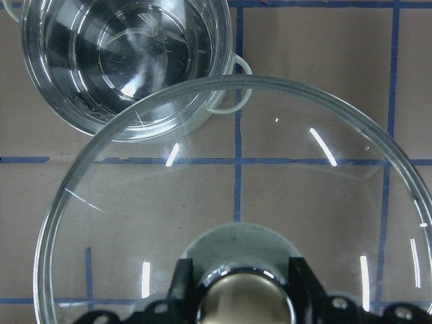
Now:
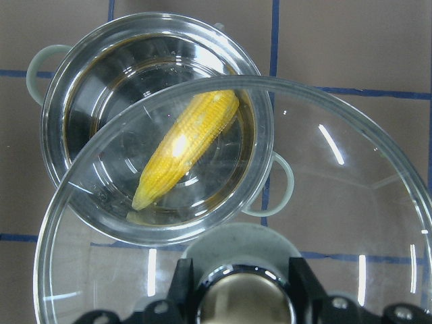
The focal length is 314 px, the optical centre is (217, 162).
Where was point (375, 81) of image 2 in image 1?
out of view
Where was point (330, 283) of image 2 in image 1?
[299, 184]
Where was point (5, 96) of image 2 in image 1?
out of view
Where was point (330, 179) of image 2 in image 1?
hidden
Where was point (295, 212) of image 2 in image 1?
[267, 122]
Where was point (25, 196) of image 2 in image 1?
[21, 120]
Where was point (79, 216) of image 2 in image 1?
[65, 117]
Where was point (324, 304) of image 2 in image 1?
on the gripper
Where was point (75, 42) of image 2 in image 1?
out of view
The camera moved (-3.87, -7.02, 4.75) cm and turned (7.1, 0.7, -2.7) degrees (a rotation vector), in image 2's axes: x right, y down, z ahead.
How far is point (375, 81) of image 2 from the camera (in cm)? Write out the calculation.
Same point in image 1: out of view, so can't triangulate
Depth by eye ≈ 45.4 cm
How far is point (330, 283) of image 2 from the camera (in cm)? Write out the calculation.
Same point in image 1: (299, 184)
Lens distortion: small
Corrected for the turn = (299, 184) rotated by (-7.1, -0.7, 2.7) degrees = (294, 227)
Shift in y = 227 - 283 = -56 px
Pixels from centre = 227 - 162 = 65 px
Depth = (focal length · move down - pixels from centre · move ahead) / shift = (314 · (-7.02) - 65 · 4.75) / (-56) = (-2204.28 - 308.75) / (-56) = -2513.03 / (-56) = 44.9 cm
